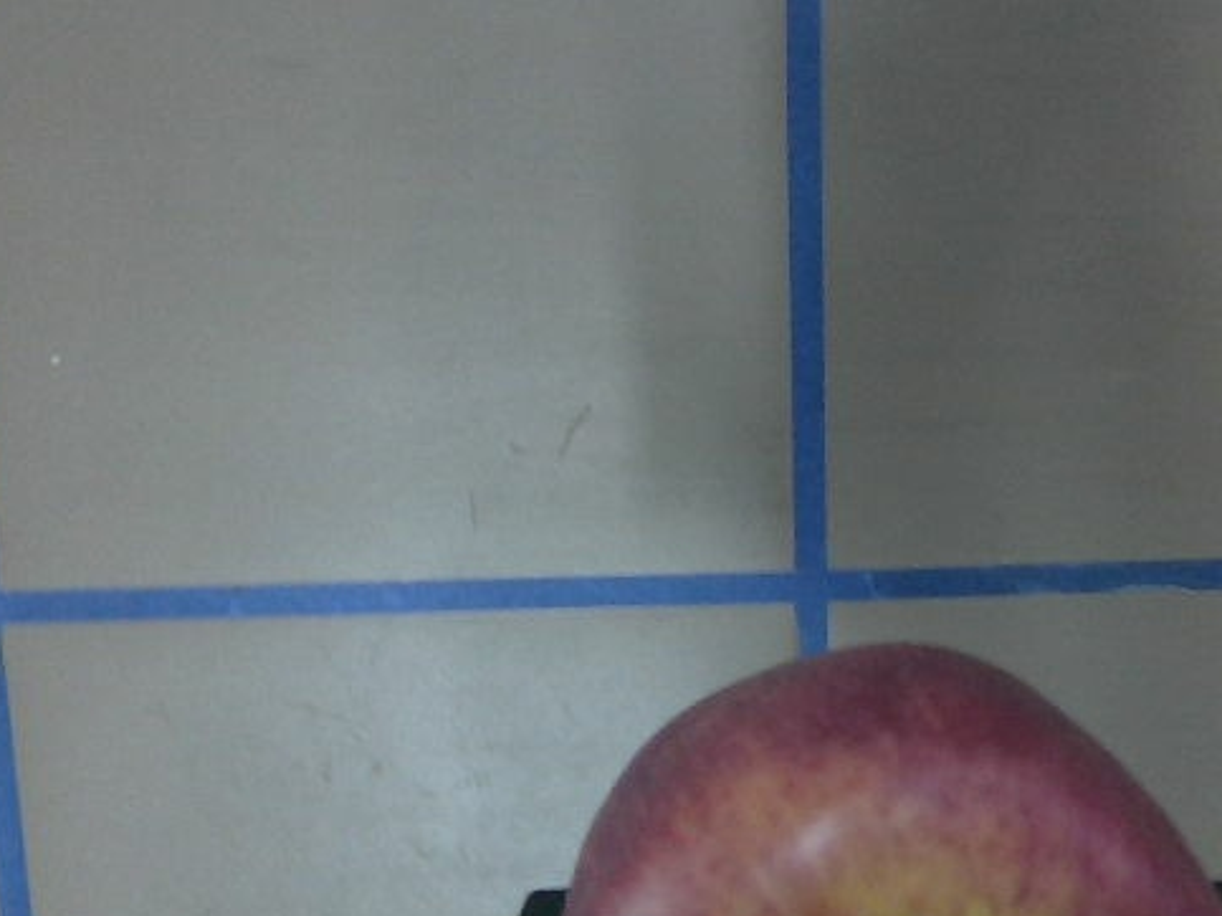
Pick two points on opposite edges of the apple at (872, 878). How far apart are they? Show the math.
True size ≈ 7.4 cm
Edge pixels: (573, 878), (1208, 878)
Size in pixels = 1208 − 573 = 635 px
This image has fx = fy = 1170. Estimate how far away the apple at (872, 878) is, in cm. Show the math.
Depth = focal length × true size / size in pixels = 1170 × 7.4 / 635 = 13.6 cm
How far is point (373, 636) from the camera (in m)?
0.35
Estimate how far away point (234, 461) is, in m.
0.34
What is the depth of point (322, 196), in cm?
32.9
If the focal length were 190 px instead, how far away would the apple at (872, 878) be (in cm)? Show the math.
Depth = focal length × true size / size in pixels = 190 × 7.4 / 635 = 2.2 cm
